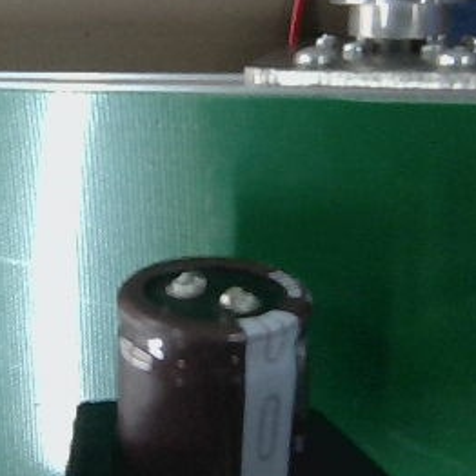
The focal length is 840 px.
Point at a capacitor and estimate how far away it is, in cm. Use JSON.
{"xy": [213, 396], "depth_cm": 12.2}
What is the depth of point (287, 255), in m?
0.160
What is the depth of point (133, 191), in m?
0.168
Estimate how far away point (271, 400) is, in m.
0.124
